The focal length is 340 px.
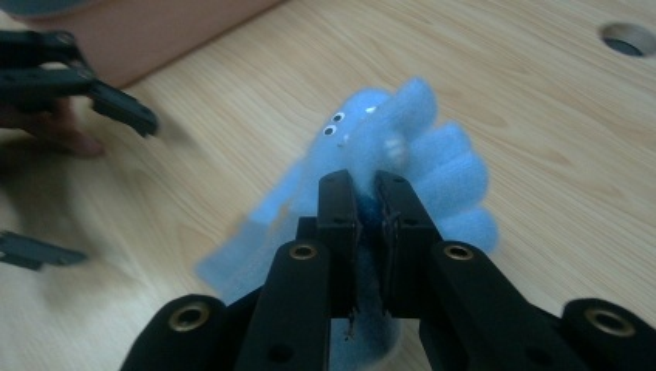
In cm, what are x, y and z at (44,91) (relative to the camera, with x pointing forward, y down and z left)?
(18.4, -5.1, 15.6)

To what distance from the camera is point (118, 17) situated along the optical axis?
0.786 feet

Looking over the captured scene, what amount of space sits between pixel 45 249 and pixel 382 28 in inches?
11.96

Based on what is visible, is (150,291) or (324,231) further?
(150,291)

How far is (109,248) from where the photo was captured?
0.211 m

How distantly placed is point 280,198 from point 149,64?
0.574 feet

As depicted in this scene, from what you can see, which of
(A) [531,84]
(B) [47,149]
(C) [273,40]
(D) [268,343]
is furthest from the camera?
(C) [273,40]

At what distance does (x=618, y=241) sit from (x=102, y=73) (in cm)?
37.8

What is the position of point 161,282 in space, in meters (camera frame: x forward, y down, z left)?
(0.199, 0.058, 0.099)

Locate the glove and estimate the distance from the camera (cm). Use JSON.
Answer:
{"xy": [403, 164], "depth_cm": 11.8}

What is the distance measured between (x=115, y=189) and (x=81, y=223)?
30 mm

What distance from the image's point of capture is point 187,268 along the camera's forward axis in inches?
8.00

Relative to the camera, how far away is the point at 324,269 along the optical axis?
0.214ft

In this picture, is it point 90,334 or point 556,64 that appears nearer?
point 90,334

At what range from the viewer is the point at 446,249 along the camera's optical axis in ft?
0.231

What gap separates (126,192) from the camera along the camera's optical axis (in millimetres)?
231

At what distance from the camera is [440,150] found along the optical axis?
122 millimetres

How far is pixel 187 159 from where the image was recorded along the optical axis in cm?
24.4
